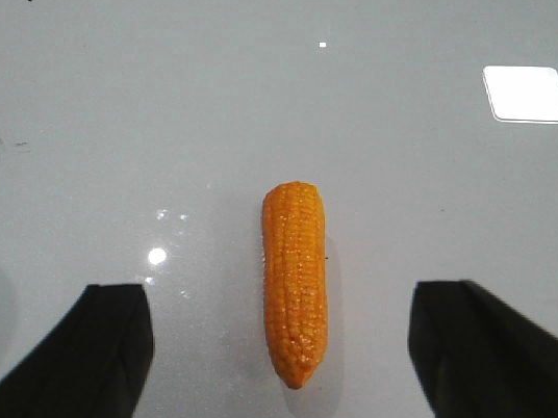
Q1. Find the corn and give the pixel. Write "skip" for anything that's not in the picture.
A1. (x=295, y=278)

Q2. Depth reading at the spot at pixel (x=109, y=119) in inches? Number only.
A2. 17.8

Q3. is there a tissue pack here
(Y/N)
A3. N.

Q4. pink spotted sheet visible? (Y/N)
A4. N.

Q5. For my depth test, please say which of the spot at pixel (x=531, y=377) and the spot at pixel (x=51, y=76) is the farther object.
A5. spot at pixel (x=51, y=76)

